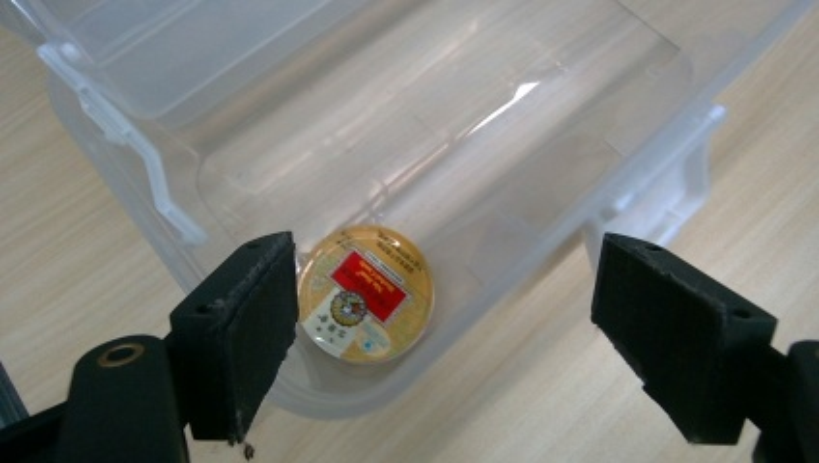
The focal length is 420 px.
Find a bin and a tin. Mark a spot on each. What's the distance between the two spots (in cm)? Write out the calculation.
Bin: at (628, 107), depth ≈ 27.2 cm
Tin: at (364, 294), depth ≈ 21.1 cm
Offset across the image ≈ 20.1 cm
Depth offset = 27.2 − 21.1 = 6.1 cm
Distance = √(offset across the image² + depth offset²) = √(20.1² + 6.1²) = 21.0 cm
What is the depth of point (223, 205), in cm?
25.3
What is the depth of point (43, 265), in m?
0.24
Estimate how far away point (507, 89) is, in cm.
27.6
